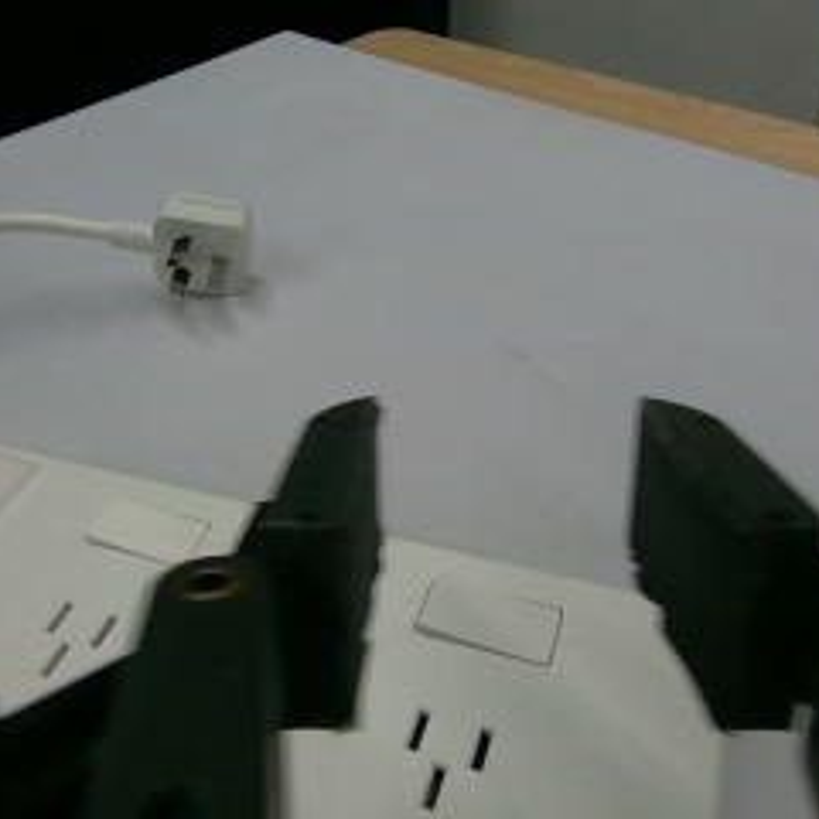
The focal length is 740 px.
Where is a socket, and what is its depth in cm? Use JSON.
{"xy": [530, 711], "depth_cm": 14.2}
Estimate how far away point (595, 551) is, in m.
0.20
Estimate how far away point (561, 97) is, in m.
0.45
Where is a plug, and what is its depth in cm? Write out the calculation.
Location: (206, 226)
Opposite edges: (203, 199), (203, 295)
Apparent size = 295 − 199 = 96 px
True size ≈ 3.6 cm
Distance from the camera = focal length × true size / apparent size = 740 × 3.6 / 96 = 27.8 cm
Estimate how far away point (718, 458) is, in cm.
8.5
